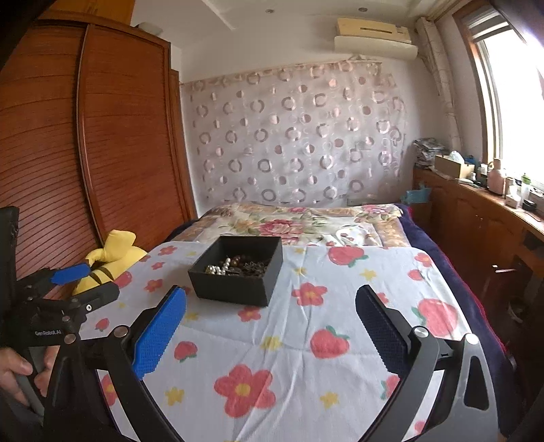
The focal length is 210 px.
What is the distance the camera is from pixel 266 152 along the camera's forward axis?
2.048 metres

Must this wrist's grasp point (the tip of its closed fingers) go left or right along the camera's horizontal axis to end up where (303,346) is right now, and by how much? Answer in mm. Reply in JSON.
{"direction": "right", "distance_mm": 38}

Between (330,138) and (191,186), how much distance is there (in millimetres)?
1645

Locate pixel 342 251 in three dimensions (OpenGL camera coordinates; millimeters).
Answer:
(147, -46, -414)

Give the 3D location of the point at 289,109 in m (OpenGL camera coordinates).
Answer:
(0.182, 1.177, -1.824)

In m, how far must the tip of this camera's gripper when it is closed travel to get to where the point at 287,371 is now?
0.141

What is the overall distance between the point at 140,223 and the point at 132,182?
0.229m

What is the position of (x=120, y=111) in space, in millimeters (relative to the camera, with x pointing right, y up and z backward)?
(-775, 611, -742)

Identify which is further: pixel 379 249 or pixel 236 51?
pixel 236 51

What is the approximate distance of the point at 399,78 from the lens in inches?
55.58

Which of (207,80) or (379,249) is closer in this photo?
(379,249)

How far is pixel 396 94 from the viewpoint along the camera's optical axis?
1.498 metres

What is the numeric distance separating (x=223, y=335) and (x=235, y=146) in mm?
2111

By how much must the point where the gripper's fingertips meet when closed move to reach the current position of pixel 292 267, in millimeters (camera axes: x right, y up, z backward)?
(39, -35, -258)

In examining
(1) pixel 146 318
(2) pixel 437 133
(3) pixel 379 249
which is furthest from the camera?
(2) pixel 437 133

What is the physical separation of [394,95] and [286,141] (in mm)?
1270

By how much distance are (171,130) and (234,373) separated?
1.423 meters

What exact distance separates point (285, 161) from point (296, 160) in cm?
11.4

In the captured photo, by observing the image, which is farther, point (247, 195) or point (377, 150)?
point (247, 195)

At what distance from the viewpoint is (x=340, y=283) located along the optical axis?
0.327m

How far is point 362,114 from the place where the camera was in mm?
1676

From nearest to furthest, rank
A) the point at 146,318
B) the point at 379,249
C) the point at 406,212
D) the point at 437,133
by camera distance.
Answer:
the point at 146,318 → the point at 379,249 → the point at 406,212 → the point at 437,133

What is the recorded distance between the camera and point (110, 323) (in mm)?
259

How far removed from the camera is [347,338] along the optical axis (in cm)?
22.5

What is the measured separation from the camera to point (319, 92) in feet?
5.538

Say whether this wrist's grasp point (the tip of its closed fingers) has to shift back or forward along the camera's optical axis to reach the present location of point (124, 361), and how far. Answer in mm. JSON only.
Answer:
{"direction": "back", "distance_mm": 83}

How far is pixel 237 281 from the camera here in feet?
0.942
